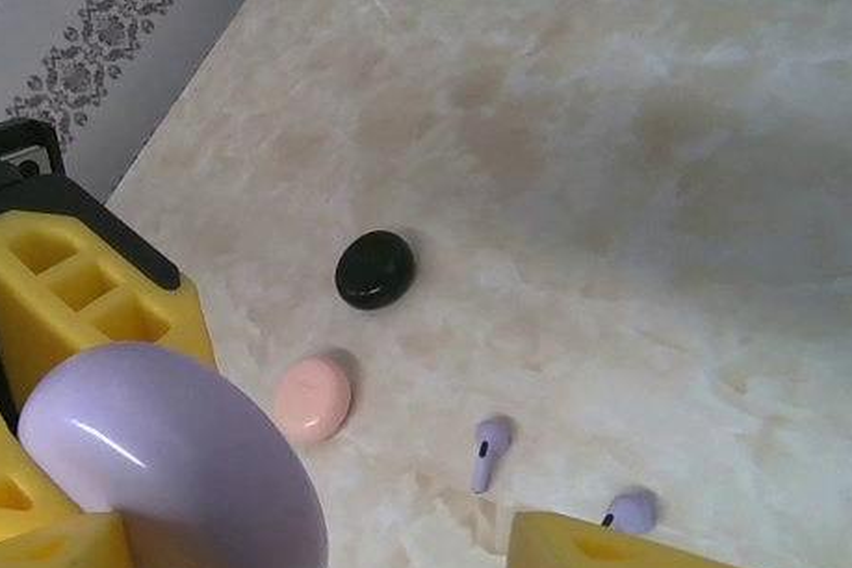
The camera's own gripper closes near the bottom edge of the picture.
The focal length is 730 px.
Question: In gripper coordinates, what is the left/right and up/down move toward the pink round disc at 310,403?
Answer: left: 3 mm and down: 165 mm

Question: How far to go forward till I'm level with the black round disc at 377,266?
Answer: 309 mm

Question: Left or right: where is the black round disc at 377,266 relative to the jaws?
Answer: right

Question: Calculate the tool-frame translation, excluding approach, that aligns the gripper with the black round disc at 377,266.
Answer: right: 35 mm and down: 106 mm

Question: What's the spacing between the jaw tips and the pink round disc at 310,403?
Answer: 308 mm

